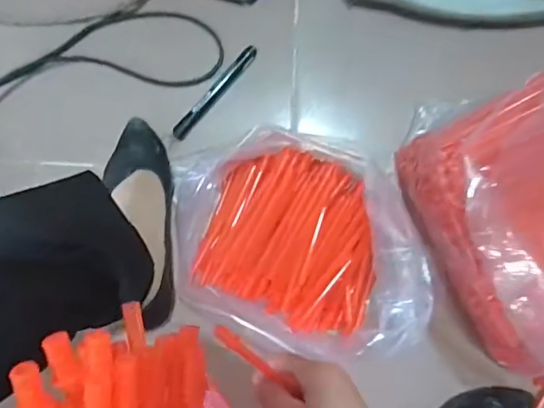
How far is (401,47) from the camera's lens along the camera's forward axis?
0.63 metres

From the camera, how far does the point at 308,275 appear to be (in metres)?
0.57

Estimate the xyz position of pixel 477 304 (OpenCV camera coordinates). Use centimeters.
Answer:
(22.7, 11.1, 57.2)

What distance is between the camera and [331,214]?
57.8 centimetres

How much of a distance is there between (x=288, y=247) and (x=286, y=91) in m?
0.21

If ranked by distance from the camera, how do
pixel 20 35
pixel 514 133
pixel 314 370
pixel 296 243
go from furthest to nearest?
pixel 20 35, pixel 296 243, pixel 514 133, pixel 314 370

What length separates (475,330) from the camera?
0.60 metres

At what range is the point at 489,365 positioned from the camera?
0.60 m

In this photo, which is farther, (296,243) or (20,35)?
(20,35)

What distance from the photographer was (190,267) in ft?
1.89

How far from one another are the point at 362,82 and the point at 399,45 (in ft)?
0.20

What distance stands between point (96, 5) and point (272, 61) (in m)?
0.29

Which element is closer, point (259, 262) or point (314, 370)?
point (314, 370)

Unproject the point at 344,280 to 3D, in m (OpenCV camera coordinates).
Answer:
(0.081, 0.086, 0.582)

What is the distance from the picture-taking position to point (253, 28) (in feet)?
2.13

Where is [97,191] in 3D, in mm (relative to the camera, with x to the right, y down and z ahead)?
(-165, -12, 490)

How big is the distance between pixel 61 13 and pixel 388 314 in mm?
597

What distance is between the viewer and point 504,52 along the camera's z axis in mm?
616

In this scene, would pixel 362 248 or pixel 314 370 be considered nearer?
pixel 314 370

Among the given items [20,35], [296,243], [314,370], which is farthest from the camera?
[20,35]

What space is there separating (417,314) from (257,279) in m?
0.17

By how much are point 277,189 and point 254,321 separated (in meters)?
0.15

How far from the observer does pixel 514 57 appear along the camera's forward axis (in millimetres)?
615
